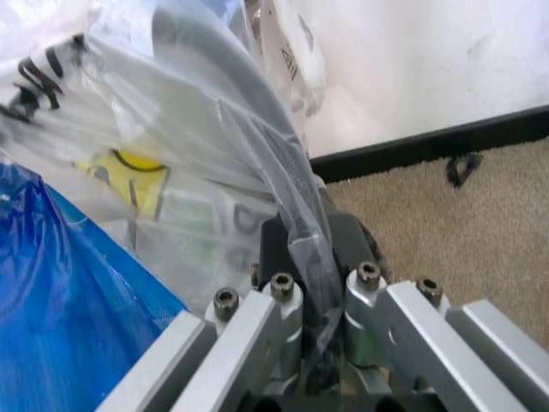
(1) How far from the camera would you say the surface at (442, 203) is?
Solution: 0.475 m.
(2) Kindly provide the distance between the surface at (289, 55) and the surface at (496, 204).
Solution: 0.399 m.
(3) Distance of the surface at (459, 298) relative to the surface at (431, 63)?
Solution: 0.266 m.
